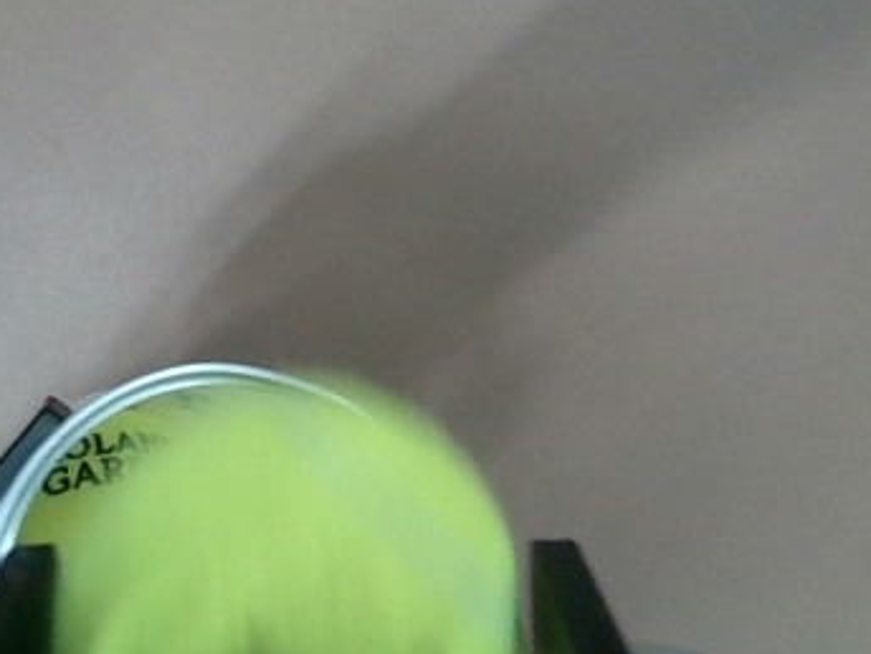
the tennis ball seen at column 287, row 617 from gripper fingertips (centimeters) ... 2.1
